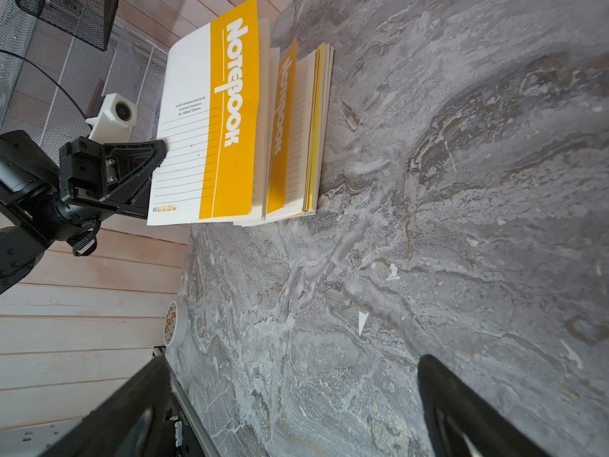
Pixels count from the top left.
The point at (563, 262): less than 8.2 centimeters from camera?
Options: No | Yes
No

Give the depth of the point at (577, 276) relative to the camera.
Options: 5 centimeters | 7 centimeters | 10 centimeters | 14 centimeters
14 centimeters

The point at (560, 205) or the point at (32, 82): which one is farther away from the camera?
Options: the point at (560, 205) | the point at (32, 82)
the point at (32, 82)

